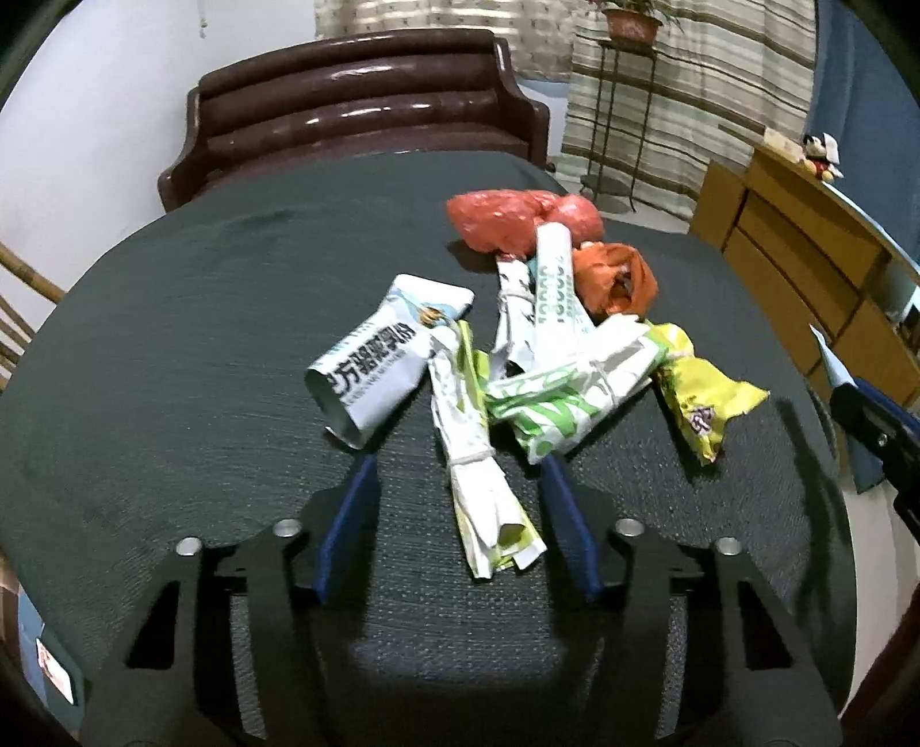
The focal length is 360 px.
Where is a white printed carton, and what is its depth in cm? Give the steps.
Location: (383, 362)
Endpoints: (360, 325), (420, 379)
Size in pixels = sqrt((420 - 360)^2 + (379 - 325)^2) = 81 px
Physical size ≈ 3.3 cm
Distance from the camera = focal length * physical size / size in pixels = 360 * 3.3 / 81 = 14.7 cm
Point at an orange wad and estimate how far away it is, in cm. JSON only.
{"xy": [619, 277], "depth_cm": 15.7}
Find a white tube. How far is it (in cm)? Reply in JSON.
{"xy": [554, 286], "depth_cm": 16.4}
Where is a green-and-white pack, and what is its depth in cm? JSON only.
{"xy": [569, 390], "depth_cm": 12.4}
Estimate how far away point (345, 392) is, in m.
0.117
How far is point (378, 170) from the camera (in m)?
0.388
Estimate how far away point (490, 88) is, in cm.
156.5
